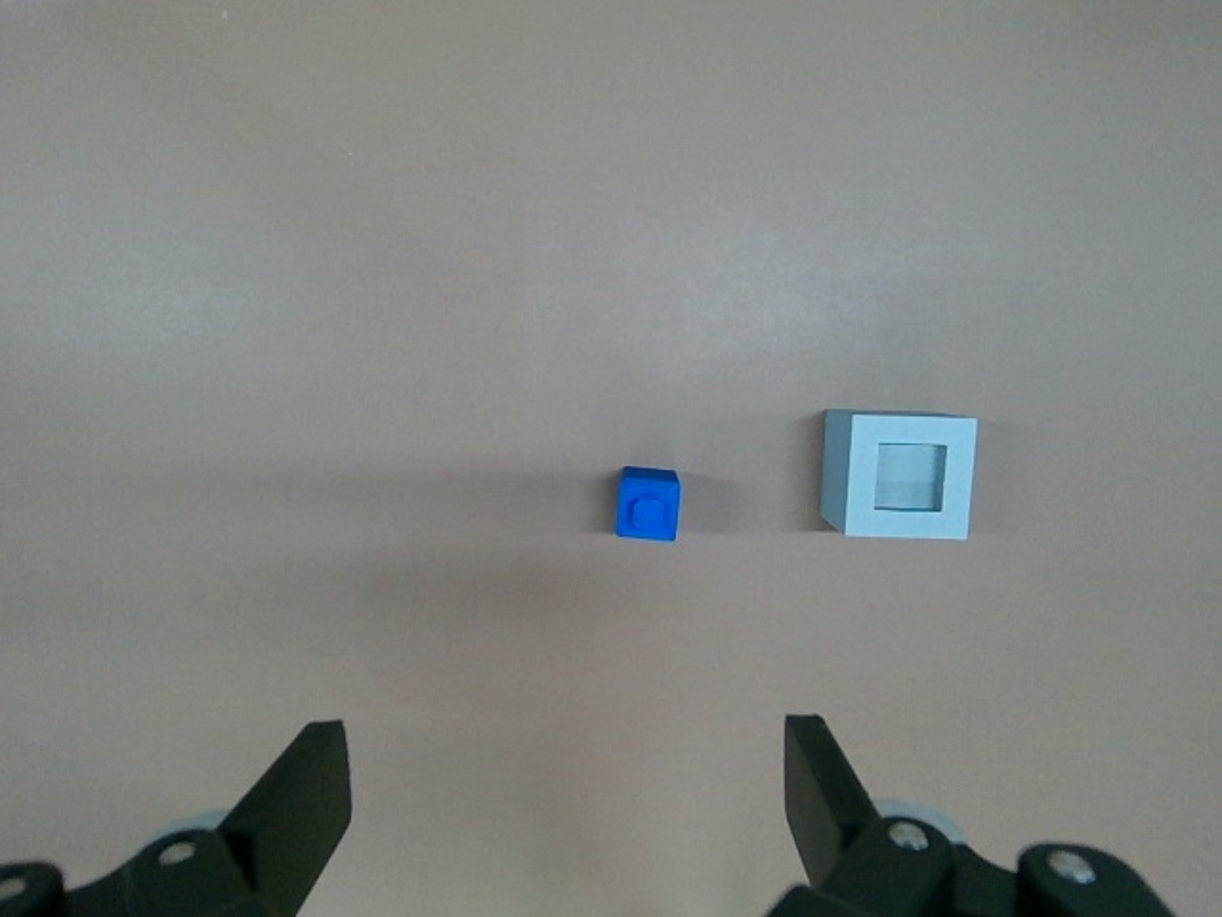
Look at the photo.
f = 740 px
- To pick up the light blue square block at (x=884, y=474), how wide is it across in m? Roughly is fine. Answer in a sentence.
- In reality, the light blue square block at (x=884, y=474) is 0.11m wide.
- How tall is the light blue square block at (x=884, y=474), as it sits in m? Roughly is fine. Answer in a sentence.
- As it sits, the light blue square block at (x=884, y=474) is 0.08m tall.
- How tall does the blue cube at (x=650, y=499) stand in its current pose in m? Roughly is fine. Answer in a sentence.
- The blue cube at (x=650, y=499) stands 0.08m high.
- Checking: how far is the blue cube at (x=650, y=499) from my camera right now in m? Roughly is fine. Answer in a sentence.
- Seen from the camera, the blue cube at (x=650, y=499) lies at a depth of 0.55m.
